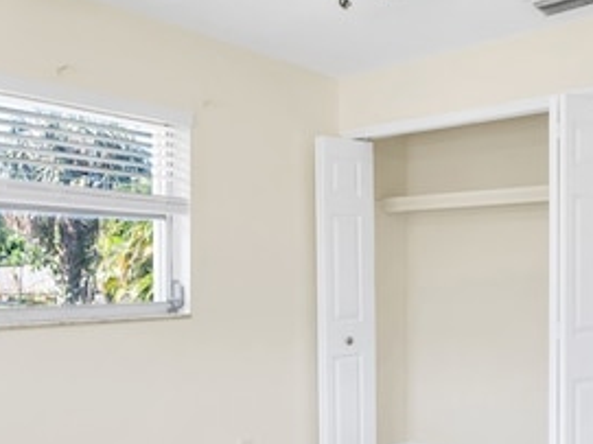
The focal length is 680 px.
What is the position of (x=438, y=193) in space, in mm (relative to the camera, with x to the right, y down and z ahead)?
(955, -177, 4559)

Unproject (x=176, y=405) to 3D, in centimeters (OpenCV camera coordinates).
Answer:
(-58, 91, 330)

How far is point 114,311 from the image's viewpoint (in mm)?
3146

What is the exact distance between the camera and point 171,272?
3444 millimetres

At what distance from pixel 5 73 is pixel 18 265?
0.78m

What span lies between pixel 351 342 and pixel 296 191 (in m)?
0.94

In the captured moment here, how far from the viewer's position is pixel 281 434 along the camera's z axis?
379cm

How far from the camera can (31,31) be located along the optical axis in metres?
2.93

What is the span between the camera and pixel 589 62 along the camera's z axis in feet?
10.7

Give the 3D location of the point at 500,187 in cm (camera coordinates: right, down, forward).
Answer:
(128, -21, 427)

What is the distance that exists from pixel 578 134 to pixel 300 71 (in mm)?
1663

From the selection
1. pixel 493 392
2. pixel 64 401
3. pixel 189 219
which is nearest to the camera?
pixel 64 401

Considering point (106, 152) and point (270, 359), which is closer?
point (106, 152)

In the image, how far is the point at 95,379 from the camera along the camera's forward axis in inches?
118

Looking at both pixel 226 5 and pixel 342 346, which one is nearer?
pixel 226 5

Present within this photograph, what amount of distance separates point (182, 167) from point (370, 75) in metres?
1.37

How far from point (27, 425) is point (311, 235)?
1896 millimetres

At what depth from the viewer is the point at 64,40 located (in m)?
3.03

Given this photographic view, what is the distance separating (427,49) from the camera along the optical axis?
3.75 meters

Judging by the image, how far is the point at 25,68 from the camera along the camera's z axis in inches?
114

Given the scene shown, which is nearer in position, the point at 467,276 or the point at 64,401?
the point at 64,401

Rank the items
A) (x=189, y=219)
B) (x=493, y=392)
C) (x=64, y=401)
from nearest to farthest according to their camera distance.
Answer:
(x=64, y=401) < (x=189, y=219) < (x=493, y=392)

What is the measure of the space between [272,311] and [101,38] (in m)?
1.64
